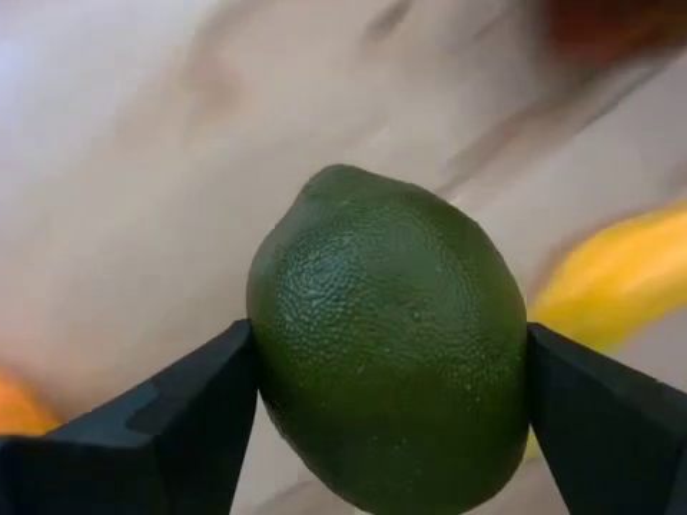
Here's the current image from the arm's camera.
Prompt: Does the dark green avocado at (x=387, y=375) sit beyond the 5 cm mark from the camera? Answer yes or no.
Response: yes

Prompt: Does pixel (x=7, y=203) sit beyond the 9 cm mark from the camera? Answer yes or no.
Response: yes

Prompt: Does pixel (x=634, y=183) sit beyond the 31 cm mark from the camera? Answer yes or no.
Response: no

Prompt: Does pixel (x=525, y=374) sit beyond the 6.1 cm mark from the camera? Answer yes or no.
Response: yes

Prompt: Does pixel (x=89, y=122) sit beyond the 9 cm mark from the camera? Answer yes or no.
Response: yes

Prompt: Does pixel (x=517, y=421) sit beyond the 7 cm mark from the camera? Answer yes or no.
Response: yes

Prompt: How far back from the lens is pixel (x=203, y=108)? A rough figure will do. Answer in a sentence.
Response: That's 19 cm.

